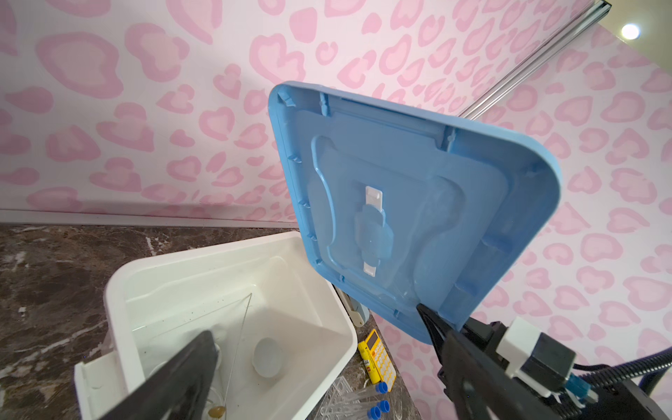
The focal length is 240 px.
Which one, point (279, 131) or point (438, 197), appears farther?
point (279, 131)

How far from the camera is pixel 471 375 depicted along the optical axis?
76mm

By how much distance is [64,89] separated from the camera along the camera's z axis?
0.271 m

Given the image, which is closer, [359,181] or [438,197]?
[438,197]

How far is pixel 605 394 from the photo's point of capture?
0.741ft

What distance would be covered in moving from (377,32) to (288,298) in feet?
1.653

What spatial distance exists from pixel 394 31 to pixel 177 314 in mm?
596

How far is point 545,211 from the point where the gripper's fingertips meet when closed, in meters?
0.168

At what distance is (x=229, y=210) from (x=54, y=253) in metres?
0.300

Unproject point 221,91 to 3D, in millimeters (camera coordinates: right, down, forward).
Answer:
(-161, -167, 359)

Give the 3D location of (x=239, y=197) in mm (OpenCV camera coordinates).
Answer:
(-215, -27, 578)

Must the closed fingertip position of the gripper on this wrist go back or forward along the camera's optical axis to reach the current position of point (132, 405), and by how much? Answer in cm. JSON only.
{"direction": "back", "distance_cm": 3.3}

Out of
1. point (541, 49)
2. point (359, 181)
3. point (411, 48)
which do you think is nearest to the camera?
point (359, 181)

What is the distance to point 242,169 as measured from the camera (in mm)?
508

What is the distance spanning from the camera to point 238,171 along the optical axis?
1.658ft

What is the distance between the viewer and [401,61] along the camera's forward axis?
47.7 cm

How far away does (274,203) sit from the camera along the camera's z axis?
66.5 centimetres

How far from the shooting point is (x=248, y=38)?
1.052 ft

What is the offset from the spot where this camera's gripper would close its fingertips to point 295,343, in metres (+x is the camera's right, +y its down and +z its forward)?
(-0.066, 0.212, 0.402)

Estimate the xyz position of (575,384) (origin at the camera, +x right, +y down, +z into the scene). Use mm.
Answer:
(250, 165, 237)

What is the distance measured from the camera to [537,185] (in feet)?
0.518

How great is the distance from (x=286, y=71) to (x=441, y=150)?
0.303 meters

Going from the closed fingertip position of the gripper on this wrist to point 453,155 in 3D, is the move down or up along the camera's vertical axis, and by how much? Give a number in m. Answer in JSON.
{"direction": "up", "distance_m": 0.089}

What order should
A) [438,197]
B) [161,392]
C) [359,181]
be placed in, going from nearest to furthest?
[161,392] → [438,197] → [359,181]

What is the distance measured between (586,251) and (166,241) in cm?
98.6

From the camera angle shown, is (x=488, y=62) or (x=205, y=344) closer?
(x=205, y=344)

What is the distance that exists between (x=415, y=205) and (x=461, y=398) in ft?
0.541
